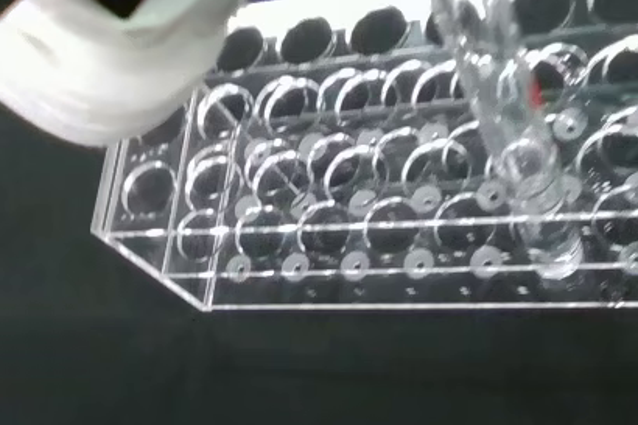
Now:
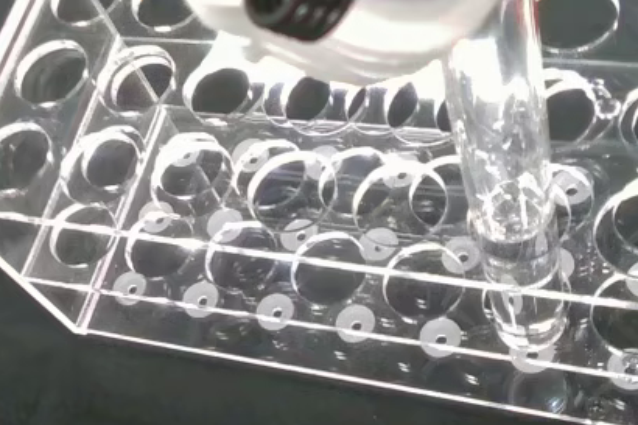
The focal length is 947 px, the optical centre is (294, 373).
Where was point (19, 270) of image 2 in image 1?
[160, 270]
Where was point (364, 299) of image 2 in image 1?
[423, 243]
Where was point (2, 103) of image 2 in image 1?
[130, 152]
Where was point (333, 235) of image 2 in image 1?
[390, 201]
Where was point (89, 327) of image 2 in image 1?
[213, 304]
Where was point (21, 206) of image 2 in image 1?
[160, 223]
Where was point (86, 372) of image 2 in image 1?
[218, 338]
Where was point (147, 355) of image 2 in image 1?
[262, 317]
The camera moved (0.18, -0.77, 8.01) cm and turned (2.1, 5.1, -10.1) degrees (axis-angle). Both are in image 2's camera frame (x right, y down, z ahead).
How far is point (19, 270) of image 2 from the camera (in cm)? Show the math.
Same point in image 1: (160, 270)
Lens distortion: small
Without the rotation = (160, 270) rotated by (-2.1, -5.1, 10.1) degrees = (91, 274)
Parallax in x = 91 - 19 = 72 px
Pixels from centre = 91 - 294 = -203 px
Depth = (focal length * move right - pixels from centre * move ahead) / parallax = (947 * 0.18 - (-203) * 8.01) / 72 = (170.46 - (-1626.03)) / 72 = 1796.49 / 72 = 25.0 cm
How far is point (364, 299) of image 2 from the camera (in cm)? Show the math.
Same point in image 1: (423, 243)
Lens distortion: small
Without the rotation = (423, 243) rotated by (-2.1, -5.1, 10.1) degrees = (355, 296)
Parallax in x = 355 - 364 = -9 px, too small to triangulate
Depth by eye ~ 25.5 cm
